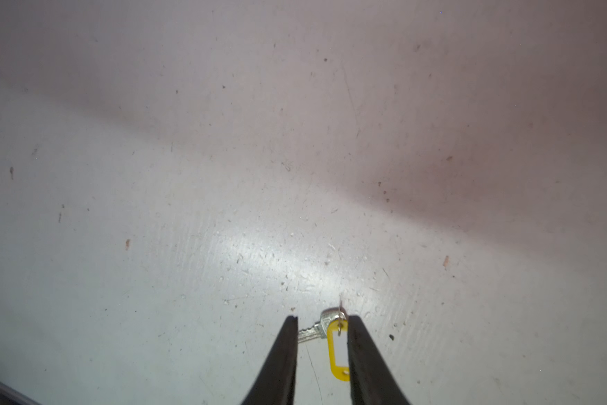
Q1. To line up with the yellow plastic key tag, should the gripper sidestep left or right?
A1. Right

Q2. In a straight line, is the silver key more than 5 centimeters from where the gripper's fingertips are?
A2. Yes

